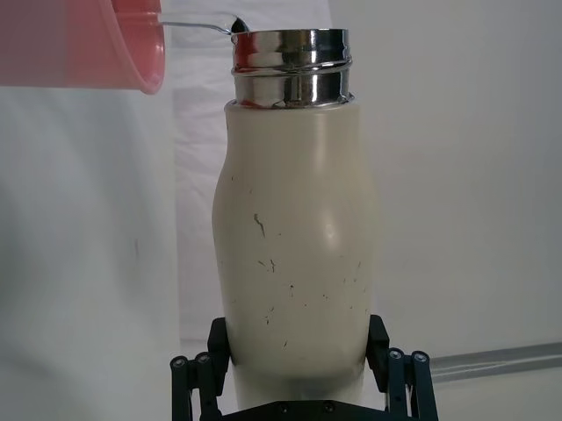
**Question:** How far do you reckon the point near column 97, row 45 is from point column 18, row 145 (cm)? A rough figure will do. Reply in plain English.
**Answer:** Straight-line distance, the point near column 97, row 45 to point column 18, row 145: 11cm.

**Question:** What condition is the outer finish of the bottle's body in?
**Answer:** Scuffed, with dark marks

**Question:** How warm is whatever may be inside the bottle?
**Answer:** The photo can't show the temperature of anything inside the bottle.

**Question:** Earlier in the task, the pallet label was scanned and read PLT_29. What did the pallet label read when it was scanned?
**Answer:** PLT_29

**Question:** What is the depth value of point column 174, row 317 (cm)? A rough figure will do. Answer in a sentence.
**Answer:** Point column 174, row 317 appears at a camera distance of 44cm.

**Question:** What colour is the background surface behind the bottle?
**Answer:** White or pale grey

